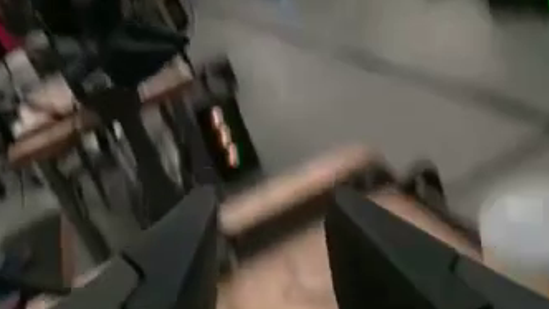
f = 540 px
- closer to viewer point (x=534, y=179) vs point (x=230, y=174): Point (x=534, y=179)
- camera-nearest of point (x=225, y=30) and point (x=164, y=86): Point (x=164, y=86)
- point (x=379, y=237) observed depth: 0.3 ft
- camera range to point (x=323, y=42): 14.8 ft
